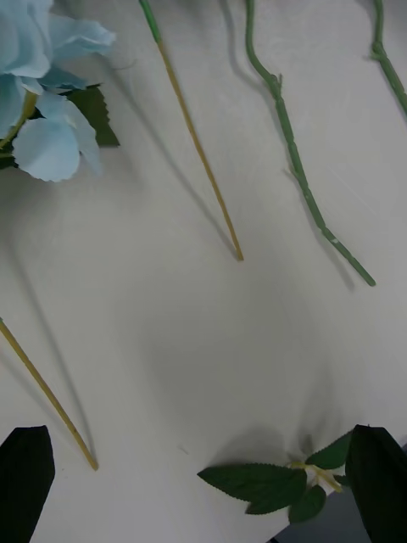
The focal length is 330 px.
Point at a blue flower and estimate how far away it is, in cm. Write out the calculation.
Position in the image: (55, 146)
Opposite edges: (45, 91), (61, 180)
Span in pixels = sqrt((61 - 45)^2 + (180 - 91)^2) = 90 px
Physical span: about 3.3 cm
Distance = focal length * physical span / span in pixels = 330 * 3.3 / 90 = 12.1 cm
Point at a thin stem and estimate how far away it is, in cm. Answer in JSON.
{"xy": [64, 417], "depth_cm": 20.9}
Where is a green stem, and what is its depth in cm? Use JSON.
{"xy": [377, 49], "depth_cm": 23.9}
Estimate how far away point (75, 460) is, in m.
0.218
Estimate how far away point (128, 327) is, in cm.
21.4
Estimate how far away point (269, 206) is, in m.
0.233
